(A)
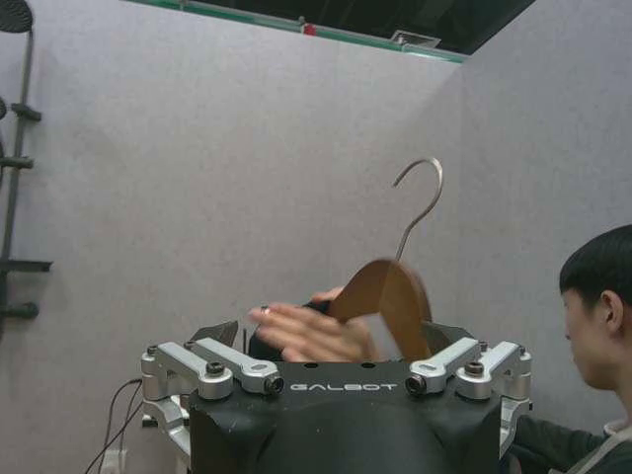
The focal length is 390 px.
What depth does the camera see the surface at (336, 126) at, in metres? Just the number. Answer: 1.70
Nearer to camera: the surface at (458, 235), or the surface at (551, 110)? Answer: surface at (551, 110)
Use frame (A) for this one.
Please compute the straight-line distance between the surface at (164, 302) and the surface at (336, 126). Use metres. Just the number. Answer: 1.02
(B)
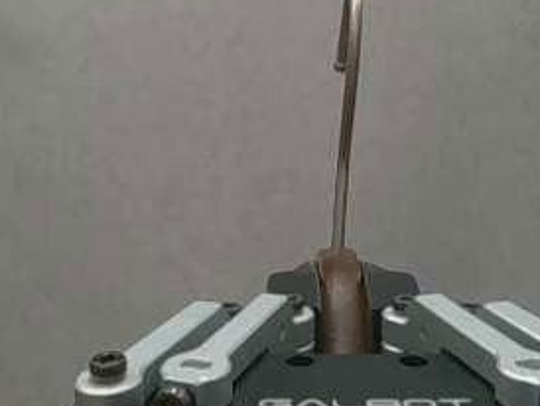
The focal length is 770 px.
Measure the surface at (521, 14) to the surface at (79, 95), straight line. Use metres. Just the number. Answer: 0.92
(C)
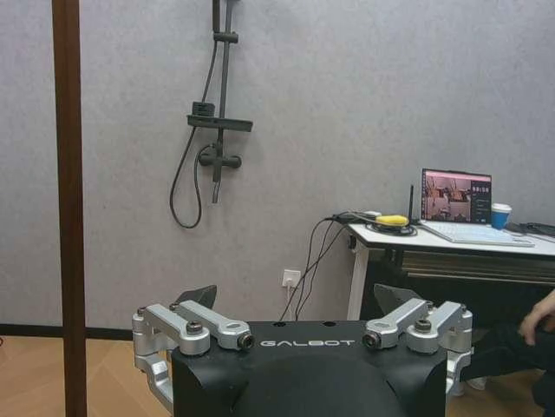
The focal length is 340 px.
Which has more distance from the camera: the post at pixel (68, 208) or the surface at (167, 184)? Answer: surface at (167, 184)
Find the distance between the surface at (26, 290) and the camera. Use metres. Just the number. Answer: 1.65
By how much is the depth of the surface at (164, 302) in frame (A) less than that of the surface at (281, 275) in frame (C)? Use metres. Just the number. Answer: 0.22
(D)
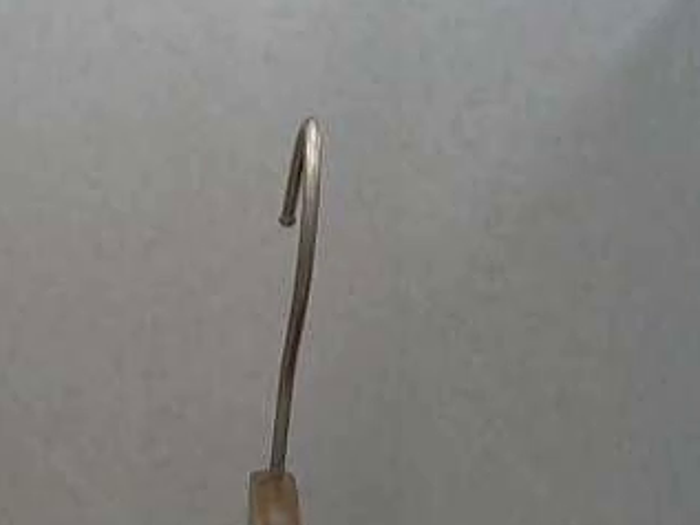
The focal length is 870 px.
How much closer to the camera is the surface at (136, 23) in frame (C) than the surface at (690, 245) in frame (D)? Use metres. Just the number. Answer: 0.23
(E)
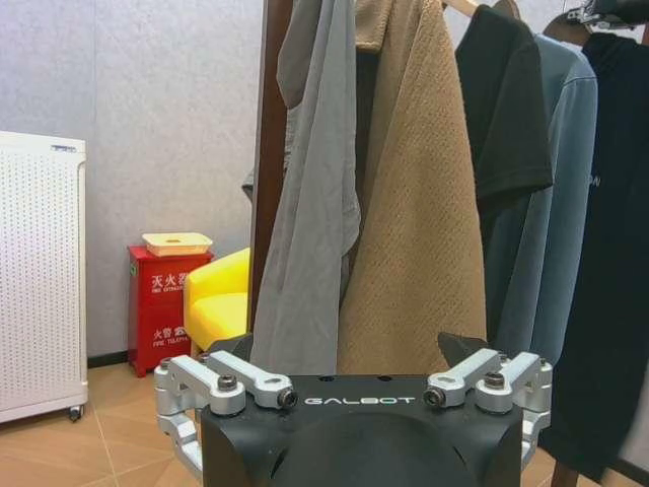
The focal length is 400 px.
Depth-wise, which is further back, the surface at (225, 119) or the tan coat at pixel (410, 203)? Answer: surface at (225, 119)
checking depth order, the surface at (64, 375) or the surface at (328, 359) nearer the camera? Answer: surface at (328, 359)
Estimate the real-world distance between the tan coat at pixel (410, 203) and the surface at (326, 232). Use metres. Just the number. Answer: 0.09
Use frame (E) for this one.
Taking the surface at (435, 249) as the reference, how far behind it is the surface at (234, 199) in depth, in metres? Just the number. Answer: 1.81
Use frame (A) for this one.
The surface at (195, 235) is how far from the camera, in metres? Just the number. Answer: 1.53
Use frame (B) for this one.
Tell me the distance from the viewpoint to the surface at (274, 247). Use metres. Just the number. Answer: 1.54
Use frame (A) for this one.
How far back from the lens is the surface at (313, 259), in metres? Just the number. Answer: 1.63
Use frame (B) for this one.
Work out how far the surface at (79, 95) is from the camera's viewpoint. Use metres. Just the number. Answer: 1.55
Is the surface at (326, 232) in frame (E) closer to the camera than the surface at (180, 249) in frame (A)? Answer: yes
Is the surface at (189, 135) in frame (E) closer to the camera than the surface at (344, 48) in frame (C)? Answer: no
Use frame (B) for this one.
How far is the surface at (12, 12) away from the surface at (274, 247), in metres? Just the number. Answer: 0.71
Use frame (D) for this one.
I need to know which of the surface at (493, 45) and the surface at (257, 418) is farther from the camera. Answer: surface at (493, 45)
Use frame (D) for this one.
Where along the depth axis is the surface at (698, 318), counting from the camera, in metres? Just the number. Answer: 1.67
